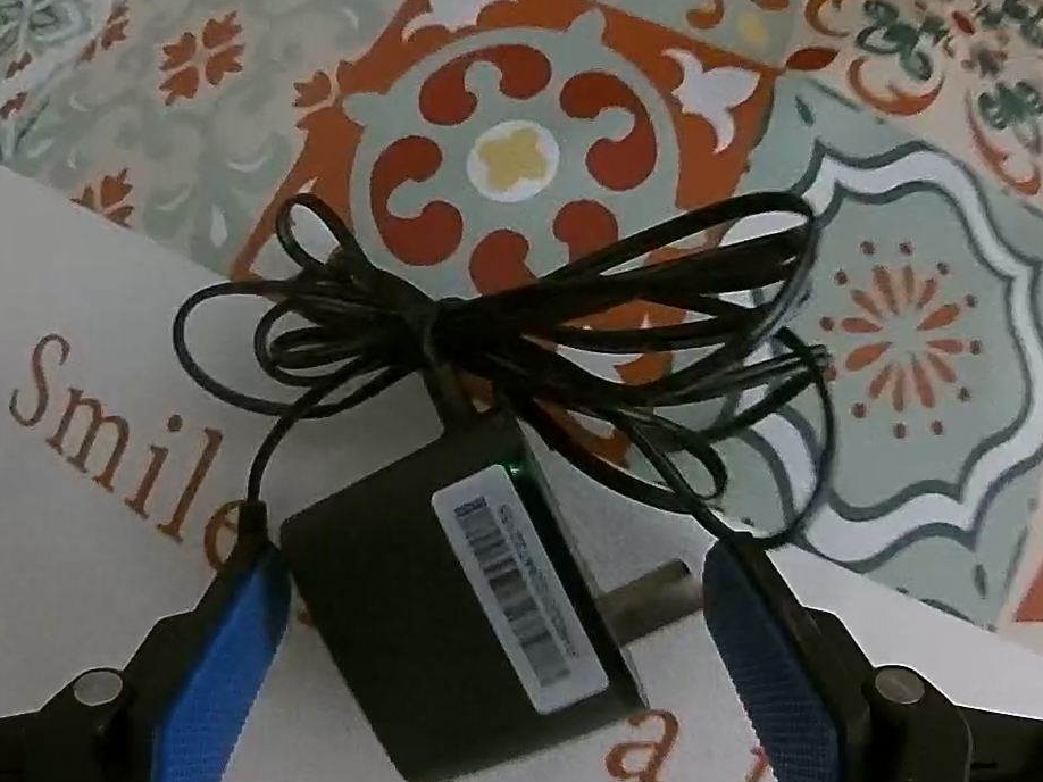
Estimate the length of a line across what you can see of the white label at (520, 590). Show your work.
Real size ~ 1.2 cm
Endpoints: (483, 609), (556, 573)
Size in pixels = sqrt((556 - 483)**2 + (609 - 573)**2) = 81 px
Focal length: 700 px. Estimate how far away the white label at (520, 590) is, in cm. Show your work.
Depth = focal length * real size / size in pixels = 700 * 1.2 / 81 = 10.4 cm
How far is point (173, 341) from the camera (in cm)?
14.6
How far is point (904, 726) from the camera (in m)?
0.062
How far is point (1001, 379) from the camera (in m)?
0.126
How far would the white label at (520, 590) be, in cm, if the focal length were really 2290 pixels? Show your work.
Depth = focal length * real size / size in pixels = 2290 * 1.2 / 81 = 33.9 cm
